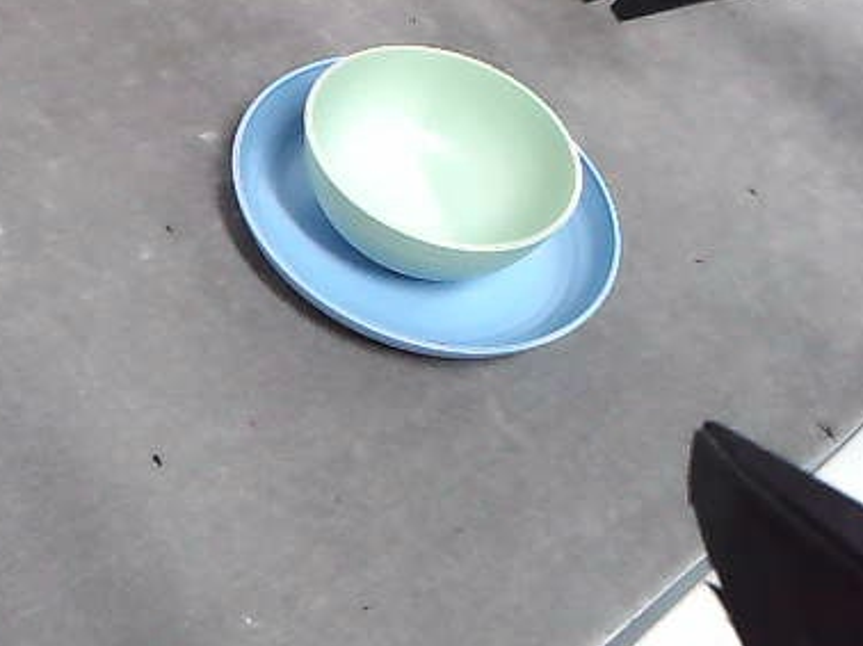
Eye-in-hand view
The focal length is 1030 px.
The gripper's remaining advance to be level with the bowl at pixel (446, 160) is 16.4 inches.
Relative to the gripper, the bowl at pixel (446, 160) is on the right.
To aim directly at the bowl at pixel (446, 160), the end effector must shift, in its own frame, down.
